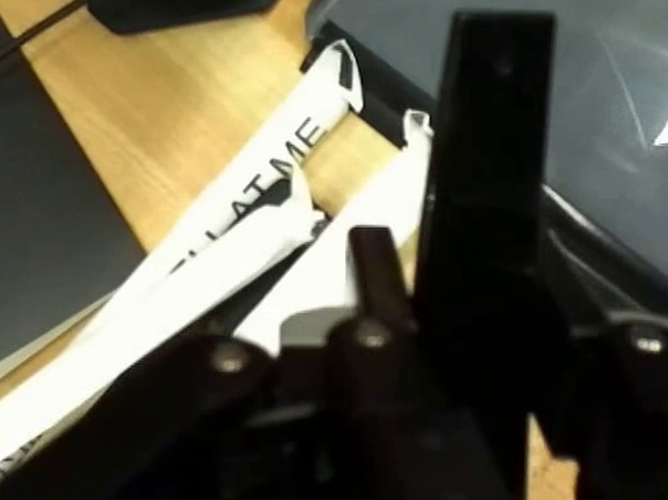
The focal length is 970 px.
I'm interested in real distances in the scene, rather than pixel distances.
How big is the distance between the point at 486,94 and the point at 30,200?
6.84 inches

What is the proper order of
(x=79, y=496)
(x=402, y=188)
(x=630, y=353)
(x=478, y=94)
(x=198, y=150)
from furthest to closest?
(x=198, y=150), (x=402, y=188), (x=478, y=94), (x=630, y=353), (x=79, y=496)

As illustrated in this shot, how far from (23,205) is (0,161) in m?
0.016

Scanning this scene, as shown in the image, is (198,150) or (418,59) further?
(198,150)

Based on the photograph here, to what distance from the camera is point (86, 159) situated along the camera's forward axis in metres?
0.286

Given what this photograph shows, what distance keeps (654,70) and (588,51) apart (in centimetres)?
1.7

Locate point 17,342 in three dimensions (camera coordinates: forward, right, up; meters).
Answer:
(0.271, -0.089, -0.026)

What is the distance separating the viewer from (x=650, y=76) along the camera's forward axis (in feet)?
0.807

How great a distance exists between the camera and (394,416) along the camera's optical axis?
103 mm

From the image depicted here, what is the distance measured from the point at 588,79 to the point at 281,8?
89mm

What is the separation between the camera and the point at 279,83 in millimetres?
277

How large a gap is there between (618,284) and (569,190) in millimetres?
27

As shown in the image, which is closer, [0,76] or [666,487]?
[666,487]

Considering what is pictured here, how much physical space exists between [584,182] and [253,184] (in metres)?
0.086

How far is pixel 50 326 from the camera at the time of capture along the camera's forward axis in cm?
27.2

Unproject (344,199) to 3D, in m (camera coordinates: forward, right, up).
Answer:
(0.269, 0.003, 0.014)

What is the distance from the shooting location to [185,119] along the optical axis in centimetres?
28.3

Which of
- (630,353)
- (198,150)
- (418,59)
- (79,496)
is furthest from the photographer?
(198,150)

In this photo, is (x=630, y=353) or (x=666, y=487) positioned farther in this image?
(x=630, y=353)

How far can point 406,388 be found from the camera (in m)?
0.114

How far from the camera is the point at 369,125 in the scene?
269mm

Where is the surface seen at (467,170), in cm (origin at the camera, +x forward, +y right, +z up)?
(15.2, 2.1, 1.3)

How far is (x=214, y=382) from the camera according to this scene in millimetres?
115
